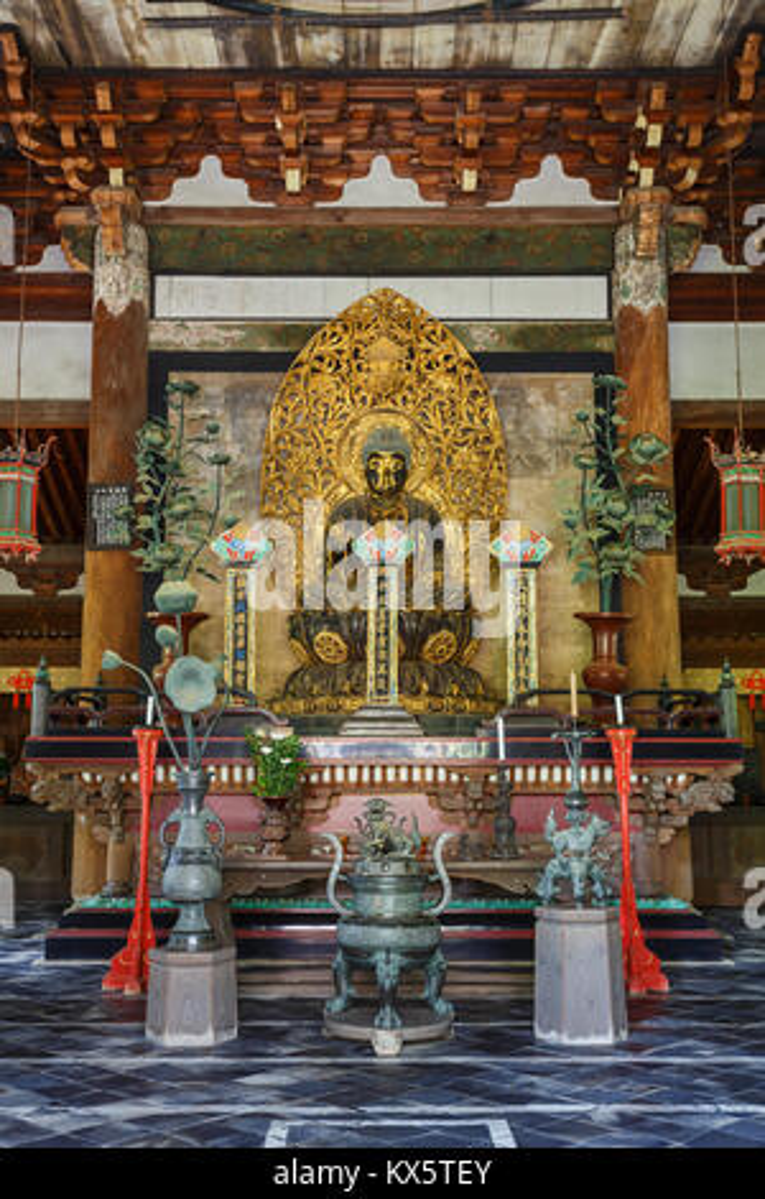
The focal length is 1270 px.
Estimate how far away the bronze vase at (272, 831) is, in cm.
537.9
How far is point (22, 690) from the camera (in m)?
11.31
